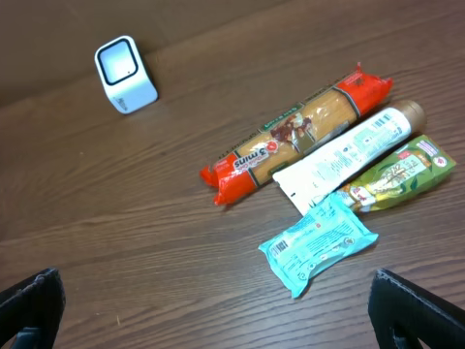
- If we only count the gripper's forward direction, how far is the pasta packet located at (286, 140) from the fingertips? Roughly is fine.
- approx. 38 centimeters
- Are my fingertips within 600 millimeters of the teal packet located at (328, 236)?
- yes
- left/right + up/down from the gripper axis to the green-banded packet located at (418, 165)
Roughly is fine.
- 25 centimeters to the right and 8 centimeters down
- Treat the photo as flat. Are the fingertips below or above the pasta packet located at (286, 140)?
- below
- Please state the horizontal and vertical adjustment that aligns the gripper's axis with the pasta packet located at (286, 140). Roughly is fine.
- 10 centimeters to the right and 8 centimeters down
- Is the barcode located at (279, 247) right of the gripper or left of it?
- right
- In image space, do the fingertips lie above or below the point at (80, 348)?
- above
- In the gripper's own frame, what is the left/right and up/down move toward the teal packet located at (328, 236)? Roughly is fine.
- 14 centimeters to the right and 16 centimeters down
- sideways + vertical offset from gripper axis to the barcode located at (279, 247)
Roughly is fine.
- 8 centimeters to the right and 19 centimeters down
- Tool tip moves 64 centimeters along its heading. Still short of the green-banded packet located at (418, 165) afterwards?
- no
